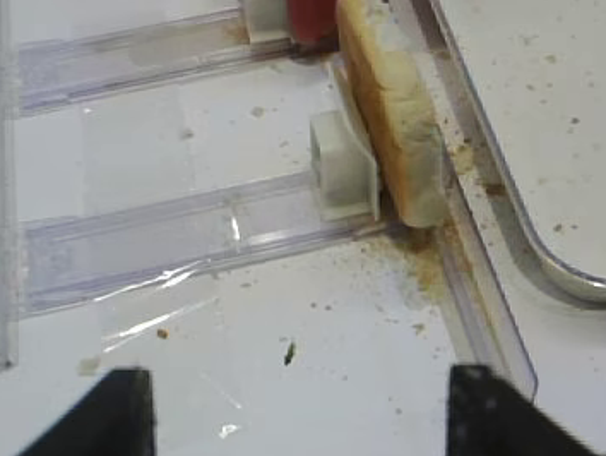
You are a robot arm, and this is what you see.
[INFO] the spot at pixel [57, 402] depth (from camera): 29.6cm.
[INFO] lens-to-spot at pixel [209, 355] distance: 30.2cm.
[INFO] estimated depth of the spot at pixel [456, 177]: 33.7cm.
